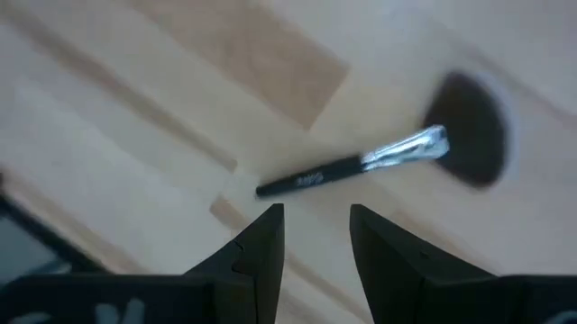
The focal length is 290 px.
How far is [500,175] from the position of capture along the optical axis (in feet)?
0.543

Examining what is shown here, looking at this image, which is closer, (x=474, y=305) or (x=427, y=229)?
(x=474, y=305)

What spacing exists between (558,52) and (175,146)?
0.735 feet

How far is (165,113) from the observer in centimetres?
19.2

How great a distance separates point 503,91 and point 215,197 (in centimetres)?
18.2

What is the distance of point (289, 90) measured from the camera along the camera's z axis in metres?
0.176

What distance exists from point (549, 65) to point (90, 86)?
27.4 cm

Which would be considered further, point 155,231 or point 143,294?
point 155,231

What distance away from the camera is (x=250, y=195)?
0.637 feet

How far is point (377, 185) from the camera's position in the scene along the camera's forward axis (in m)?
0.179

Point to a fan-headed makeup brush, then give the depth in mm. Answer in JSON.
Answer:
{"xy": [361, 167], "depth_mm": 169}

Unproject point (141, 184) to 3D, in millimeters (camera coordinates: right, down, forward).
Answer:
(-105, 14, 207)

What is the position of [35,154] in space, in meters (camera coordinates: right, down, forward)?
(-0.190, -0.007, 0.217)

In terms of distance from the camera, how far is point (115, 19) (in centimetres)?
18.5

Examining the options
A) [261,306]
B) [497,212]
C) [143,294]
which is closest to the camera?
[143,294]

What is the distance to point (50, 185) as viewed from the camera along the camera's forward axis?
22.1cm

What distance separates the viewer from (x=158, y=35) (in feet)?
0.598

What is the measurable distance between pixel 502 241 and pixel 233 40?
20.0 cm
